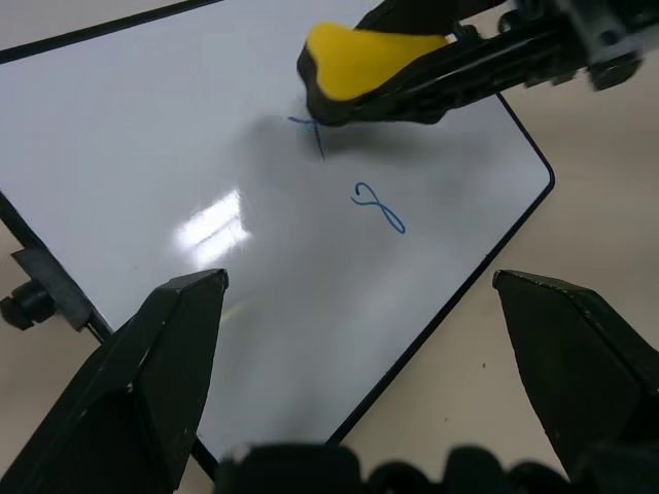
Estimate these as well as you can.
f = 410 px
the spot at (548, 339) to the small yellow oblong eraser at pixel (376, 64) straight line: 5 inches.
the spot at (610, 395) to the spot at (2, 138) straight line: 8 inches.
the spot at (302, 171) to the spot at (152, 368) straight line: 6 inches.
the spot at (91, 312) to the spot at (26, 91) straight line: 4 inches.
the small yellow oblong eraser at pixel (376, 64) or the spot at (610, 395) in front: The spot at (610, 395).
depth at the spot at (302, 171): 8 inches.
